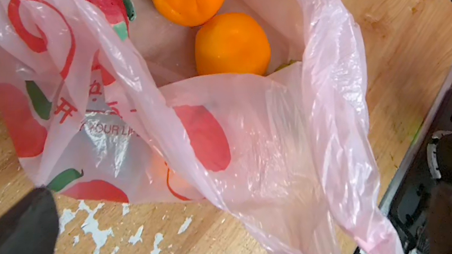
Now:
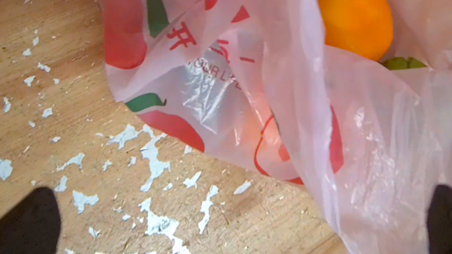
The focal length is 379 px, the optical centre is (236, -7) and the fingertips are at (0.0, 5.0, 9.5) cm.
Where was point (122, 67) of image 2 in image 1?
[33, 155]
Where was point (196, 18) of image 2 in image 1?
[67, 91]
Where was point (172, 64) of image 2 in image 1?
[69, 135]
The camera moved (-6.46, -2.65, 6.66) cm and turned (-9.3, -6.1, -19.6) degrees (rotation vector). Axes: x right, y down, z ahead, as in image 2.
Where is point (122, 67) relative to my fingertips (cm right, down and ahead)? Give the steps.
Same point in image 1: (33, 155)
Lens distortion: small
With the camera's turn undone = (33, 155) rotated by (9.3, 6.1, 19.6) degrees = (60, 19)
Disparity in x = 60 − 122 = -62 px
Pixels from centre = 60 − 236 = -176 px
Depth = (focal length × move right − pixels from centre × move ahead) ÷ disparity = (379 × (-6.46) − (-176) × 6.66) ÷ (-62) = (-2448.34 − (-1172.16)) ÷ (-62) = -1276.18 ÷ (-62) = 20.6 cm
Right of the camera ≈ -6.2 cm
Down from the camera ≈ 3.8 cm
From the fingertips = (right, down, depth) − fingertips = (-6.2, 3.8, 20.6) − (0.0, 5.0, 9.5) = (-6.2, -1.2, 11.1) cm
Would closing now pinch that exact spot? no
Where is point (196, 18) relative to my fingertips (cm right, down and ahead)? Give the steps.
Same point in image 1: (67, 91)
Lens distortion: small
With the camera's turn undone = (67, 91) rotated by (9.3, 6.1, 19.6) degrees = (104, -26)
Disparity in x = 104 − 196 = -92 px
Pixels from centre = 104 − 236 = -132 px
Depth = (focal length × move right − pixels from centre × move ahead) ÷ disparity = (379 × (-6.46) − (-132) × 6.66) ÷ (-92) = (-2448.34 − (-879.12)) ÷ (-92) = -1569.22 ÷ (-92) = 17.1 cm
Right of the camera = (x − centre x) × depth ÷ focal length = (196 − 236) × 17.1 ÷ 379 = -1.8 cm
Down from the camera = (y − centre y) × depth ÷ focal length = (18 − (-7)) × 17.1 ÷ 379 = 1.1 cm
From the fingertips = (right, down, depth) − fingertips = (-1.8, 1.1, 17.1) − (0.0, 5.0, 9.5) = (-1.8, -3.9, 7.6) cm
Would closing now pinch that exact spot? no
